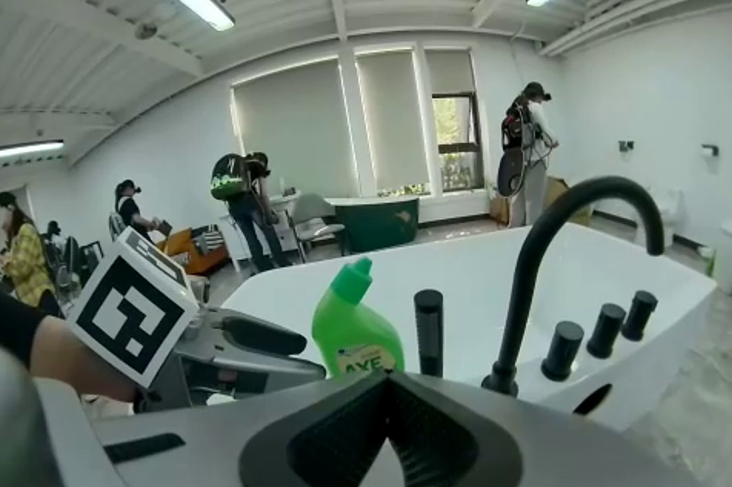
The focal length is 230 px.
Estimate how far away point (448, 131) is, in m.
3.05
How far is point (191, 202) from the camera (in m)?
2.75
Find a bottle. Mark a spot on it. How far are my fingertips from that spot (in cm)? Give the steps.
Where the fingertips would meet: at (373, 368), depth ~ 10.7 cm
Bottle: at (356, 331), depth ~ 20.2 cm
Ahead = object depth - fingertip depth = 20.2 - 10.7 = 9.5 cm
Right of the fingertips ~ -2.2 cm
Down from the fingertips ~ 1.1 cm
Total distance = sqrt(ahead**2 + right**2 + down**2) = sqrt(9.5**2 + (-2.2)**2 + 1.1**2) = 9.8 cm
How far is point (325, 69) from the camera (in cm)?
247.4
